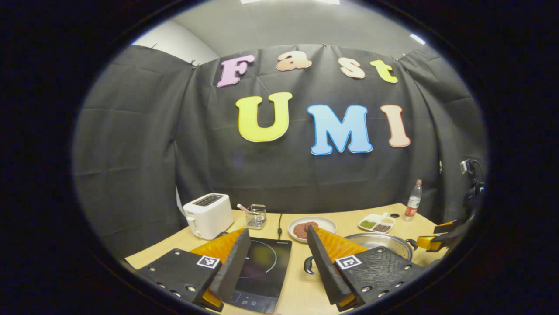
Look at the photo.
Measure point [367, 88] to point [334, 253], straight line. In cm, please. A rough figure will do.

106 cm

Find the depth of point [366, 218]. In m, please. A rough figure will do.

0.53 m

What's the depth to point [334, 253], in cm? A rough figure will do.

8 cm

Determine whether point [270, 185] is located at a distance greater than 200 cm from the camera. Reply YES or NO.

NO

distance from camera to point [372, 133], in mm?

703 mm

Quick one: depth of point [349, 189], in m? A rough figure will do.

0.73 m

